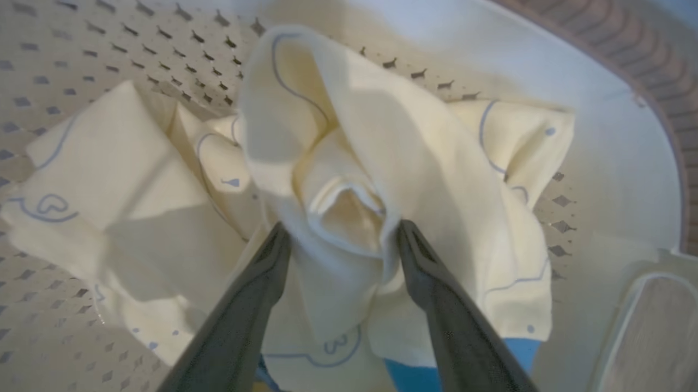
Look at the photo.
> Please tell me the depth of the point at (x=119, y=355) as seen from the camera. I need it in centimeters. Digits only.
17.0
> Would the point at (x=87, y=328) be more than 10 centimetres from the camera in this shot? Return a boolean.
true
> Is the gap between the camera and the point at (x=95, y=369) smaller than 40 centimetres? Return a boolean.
true
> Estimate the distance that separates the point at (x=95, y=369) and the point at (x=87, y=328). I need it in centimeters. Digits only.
3.1
